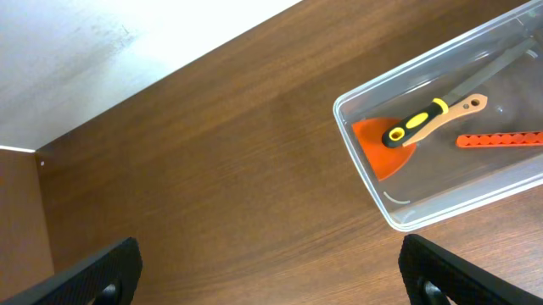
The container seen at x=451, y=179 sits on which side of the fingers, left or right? Pretty sure it's right.
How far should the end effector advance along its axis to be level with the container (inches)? The container is 10.7 inches ahead.
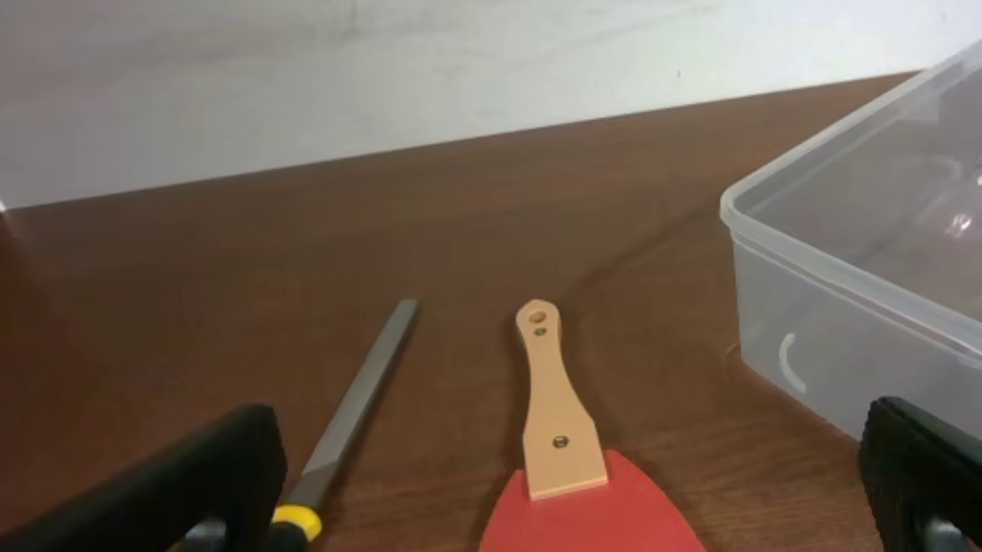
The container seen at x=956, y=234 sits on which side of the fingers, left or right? Pretty sure it's right.
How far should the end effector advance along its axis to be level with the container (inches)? The container is 10.9 inches ahead.
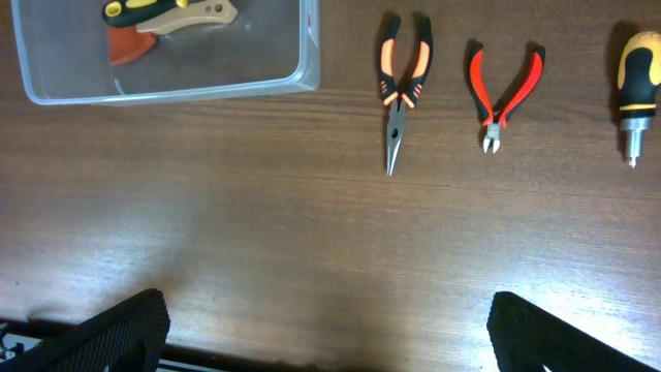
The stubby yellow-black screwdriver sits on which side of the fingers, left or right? Pretty sure it's right.
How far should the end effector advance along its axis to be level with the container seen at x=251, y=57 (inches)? The container is 14.1 inches ahead.
